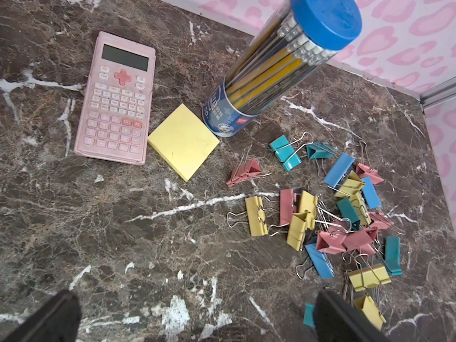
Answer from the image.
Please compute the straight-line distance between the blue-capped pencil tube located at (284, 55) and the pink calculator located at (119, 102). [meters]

0.200 meters

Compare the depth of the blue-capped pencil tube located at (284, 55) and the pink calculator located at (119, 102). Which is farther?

The pink calculator

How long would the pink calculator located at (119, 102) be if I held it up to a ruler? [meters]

0.162 meters

